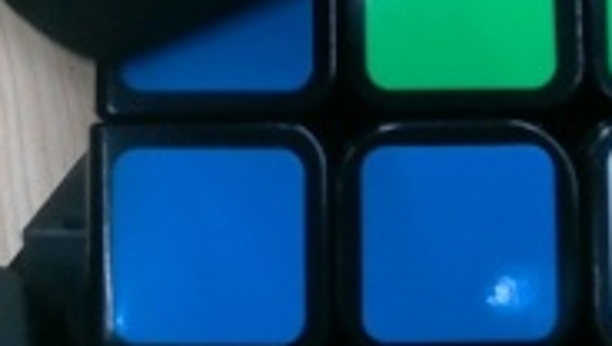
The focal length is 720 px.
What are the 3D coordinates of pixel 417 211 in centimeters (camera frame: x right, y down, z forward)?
(1.0, 0.3, 6.6)

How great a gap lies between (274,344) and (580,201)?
0.031 m

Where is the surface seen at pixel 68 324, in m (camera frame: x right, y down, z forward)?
(-0.024, 0.015, 0.075)

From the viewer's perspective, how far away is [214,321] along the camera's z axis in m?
0.067

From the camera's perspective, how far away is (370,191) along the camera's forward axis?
0.216ft

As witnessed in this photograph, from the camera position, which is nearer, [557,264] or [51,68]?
[557,264]

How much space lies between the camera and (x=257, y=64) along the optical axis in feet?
0.217

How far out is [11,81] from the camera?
0.174 meters

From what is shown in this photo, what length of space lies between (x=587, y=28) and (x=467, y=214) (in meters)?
0.020

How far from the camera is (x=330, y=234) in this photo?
67 mm

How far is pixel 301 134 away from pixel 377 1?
0.046 feet

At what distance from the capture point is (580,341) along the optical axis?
0.221 ft

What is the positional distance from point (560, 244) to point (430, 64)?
0.066 feet

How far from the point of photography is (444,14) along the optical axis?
0.213ft

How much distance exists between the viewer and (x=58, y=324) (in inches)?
2.98

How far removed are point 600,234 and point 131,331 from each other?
4.3 cm

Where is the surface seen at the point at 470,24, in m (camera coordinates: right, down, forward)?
(0.015, -0.014, 0.065)

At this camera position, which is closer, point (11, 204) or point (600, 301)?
point (600, 301)

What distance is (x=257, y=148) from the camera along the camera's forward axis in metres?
0.067

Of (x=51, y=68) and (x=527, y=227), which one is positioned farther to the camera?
(x=51, y=68)
